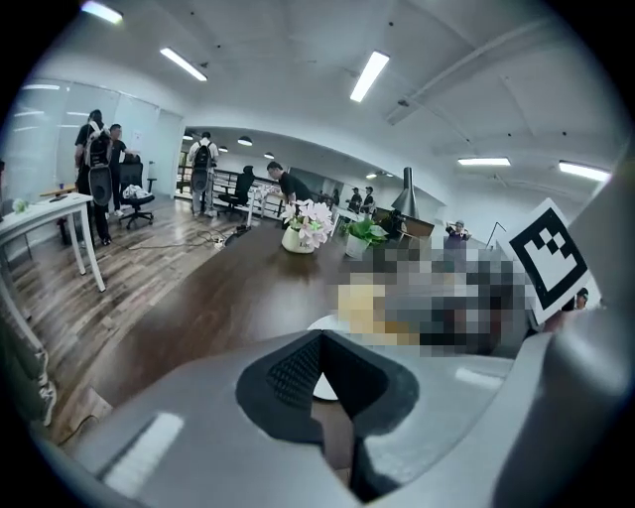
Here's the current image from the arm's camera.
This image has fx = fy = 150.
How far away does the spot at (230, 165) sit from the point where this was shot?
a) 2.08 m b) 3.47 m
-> b
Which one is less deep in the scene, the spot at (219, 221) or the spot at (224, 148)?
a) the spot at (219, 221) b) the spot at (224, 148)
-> a
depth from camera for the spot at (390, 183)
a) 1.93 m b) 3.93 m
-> b
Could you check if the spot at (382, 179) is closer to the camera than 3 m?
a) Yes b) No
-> b
